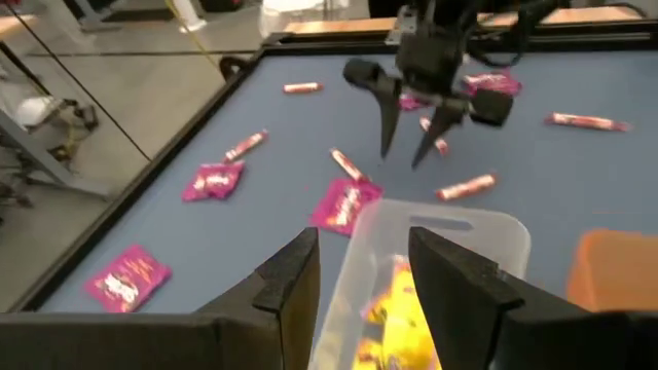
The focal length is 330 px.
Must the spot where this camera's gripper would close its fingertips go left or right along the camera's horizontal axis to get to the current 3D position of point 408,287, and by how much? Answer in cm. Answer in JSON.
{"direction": "right", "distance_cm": 5.6}

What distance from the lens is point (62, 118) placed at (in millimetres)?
2573

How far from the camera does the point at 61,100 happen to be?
257.0cm

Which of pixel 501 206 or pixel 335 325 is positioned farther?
pixel 501 206

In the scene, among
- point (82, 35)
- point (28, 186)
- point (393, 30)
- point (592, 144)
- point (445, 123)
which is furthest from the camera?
point (82, 35)

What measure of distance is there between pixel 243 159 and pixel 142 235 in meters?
0.178

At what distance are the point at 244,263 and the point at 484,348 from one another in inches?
14.16

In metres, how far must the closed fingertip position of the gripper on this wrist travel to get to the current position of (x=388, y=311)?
0.203

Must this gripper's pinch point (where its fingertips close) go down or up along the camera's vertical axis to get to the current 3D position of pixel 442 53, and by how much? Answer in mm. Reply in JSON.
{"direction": "up", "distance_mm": 155}

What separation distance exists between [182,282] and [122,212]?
18.2 centimetres

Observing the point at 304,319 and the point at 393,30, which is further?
the point at 393,30

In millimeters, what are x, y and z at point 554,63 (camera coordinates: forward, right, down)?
(547, 370, -207)

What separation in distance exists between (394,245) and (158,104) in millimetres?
2740

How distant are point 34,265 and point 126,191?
5.561ft

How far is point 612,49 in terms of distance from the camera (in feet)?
1.774

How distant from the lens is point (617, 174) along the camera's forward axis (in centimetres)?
37.8

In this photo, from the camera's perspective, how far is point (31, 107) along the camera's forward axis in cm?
251.4

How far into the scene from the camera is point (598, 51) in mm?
547

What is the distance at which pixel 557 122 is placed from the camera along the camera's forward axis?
1.470ft

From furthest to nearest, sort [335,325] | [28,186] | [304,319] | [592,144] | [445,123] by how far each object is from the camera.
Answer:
[28,186] → [592,144] → [445,123] → [335,325] → [304,319]

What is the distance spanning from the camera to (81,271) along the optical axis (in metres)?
0.429

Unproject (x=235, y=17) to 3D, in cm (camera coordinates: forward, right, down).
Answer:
(363.0, -104.9, -186.6)

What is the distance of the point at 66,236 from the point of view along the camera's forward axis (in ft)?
5.747

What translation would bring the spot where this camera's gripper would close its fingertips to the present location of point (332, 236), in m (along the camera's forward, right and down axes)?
(0.286, -0.009, 0.039)

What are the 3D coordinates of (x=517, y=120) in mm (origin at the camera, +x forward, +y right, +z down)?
(469, 264, -95)

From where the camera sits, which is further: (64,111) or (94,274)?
(64,111)

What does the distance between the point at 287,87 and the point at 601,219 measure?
0.521 m
